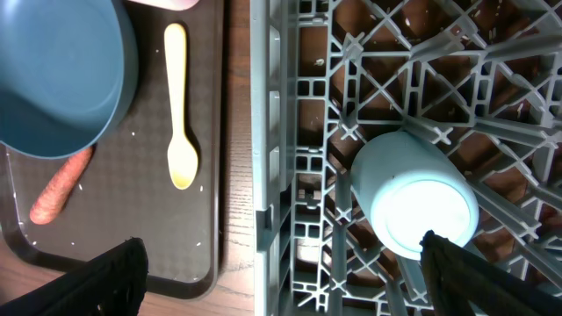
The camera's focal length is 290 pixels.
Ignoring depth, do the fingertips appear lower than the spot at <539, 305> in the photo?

No

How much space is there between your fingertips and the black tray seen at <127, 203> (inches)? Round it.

Roughly 11 in

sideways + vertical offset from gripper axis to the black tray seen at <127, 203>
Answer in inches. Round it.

Left by 7 in; down by 4 in

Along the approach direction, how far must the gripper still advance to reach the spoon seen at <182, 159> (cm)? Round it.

Roughly 19 cm

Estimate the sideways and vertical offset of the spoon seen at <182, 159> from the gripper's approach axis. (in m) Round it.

Left by 0.10 m; down by 0.05 m

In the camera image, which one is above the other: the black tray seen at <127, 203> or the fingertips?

The black tray seen at <127, 203>

